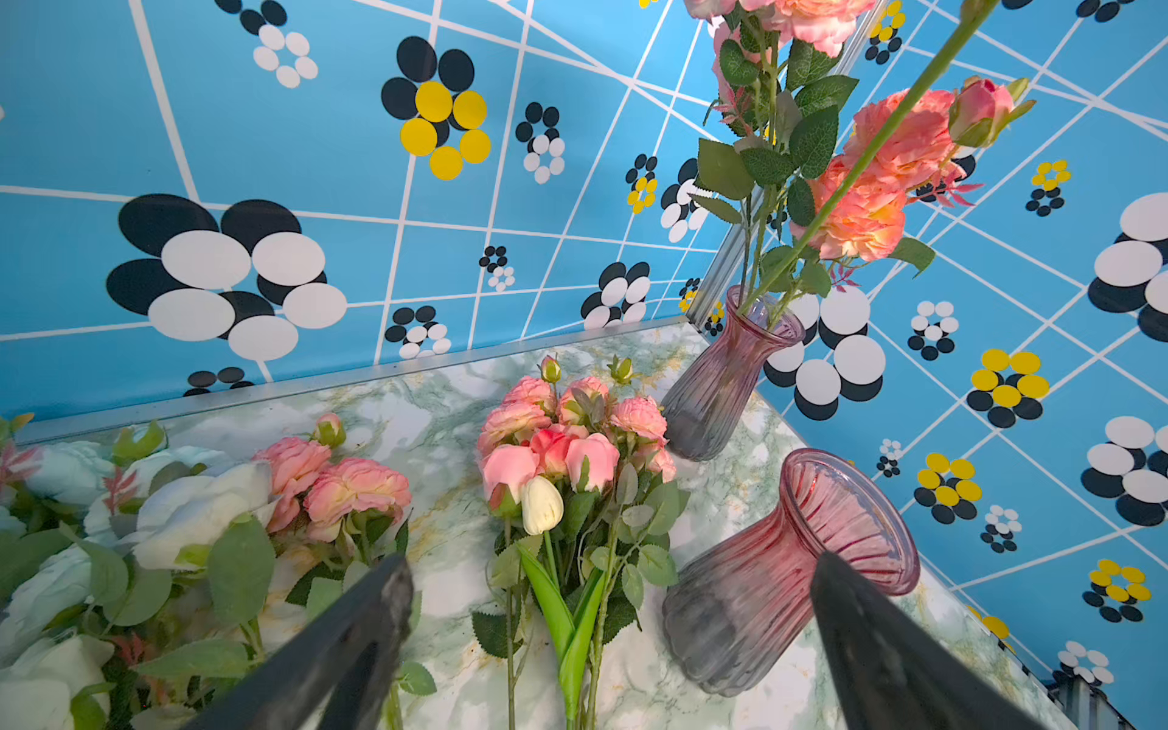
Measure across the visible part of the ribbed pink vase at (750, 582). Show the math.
Physical size ≈ 22.3 cm
Edges: (665, 634), (887, 499)
Size in the image = √((887 - 665)² + (634 - 499)²) = 260 px
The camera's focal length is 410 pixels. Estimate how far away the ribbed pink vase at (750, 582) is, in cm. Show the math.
Depth = focal length · physical size / size in the image = 410 · 22.3 / 260 = 35.2 cm
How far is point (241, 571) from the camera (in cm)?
25.9
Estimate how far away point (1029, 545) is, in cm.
54.9
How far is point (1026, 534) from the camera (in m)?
0.55
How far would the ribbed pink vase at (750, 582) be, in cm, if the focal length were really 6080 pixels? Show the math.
Depth = focal length · physical size / size in the image = 6080 · 22.3 / 260 = 521.5 cm
